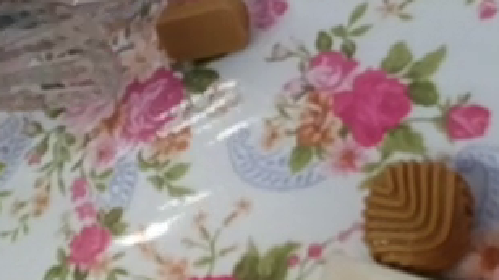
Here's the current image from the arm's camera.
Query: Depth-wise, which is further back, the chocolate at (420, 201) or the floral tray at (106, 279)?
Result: The floral tray.
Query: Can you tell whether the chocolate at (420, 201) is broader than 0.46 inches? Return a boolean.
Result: True
